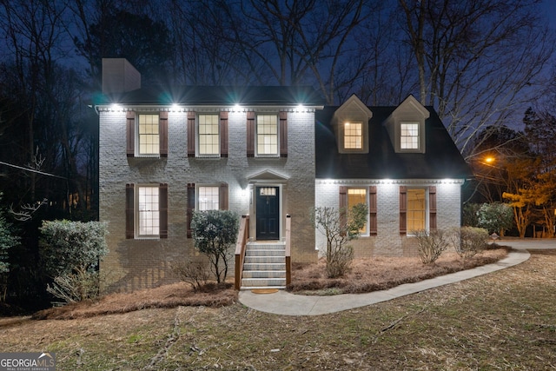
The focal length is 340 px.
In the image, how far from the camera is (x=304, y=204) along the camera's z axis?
13.6 m

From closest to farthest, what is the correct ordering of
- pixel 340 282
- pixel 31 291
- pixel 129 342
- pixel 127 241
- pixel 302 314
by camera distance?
pixel 129 342
pixel 302 314
pixel 340 282
pixel 127 241
pixel 31 291

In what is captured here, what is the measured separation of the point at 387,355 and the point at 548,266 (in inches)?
366

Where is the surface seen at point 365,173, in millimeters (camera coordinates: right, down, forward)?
(3678, -512, 14391)

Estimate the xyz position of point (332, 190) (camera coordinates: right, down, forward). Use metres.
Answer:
(2.28, 0.22, 14.32)

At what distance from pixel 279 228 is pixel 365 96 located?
1553 centimetres

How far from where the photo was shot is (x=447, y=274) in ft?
35.2

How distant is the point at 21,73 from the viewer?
2028cm

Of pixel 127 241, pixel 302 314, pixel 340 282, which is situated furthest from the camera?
pixel 127 241

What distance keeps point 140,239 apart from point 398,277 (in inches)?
373

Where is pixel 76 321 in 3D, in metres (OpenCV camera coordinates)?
(-5.21, 3.49, 8.80)

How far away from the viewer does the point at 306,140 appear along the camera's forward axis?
13719 millimetres

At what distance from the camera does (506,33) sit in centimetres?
1941

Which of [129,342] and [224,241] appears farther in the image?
[224,241]

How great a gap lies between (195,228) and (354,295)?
5496 mm

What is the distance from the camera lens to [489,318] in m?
7.08

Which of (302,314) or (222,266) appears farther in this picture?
(222,266)

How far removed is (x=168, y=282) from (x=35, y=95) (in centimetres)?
1643

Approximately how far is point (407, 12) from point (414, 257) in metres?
15.1

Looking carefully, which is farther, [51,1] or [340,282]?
[51,1]

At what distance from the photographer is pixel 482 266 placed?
11555mm

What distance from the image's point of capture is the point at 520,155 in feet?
72.0

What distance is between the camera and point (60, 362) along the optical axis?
596cm
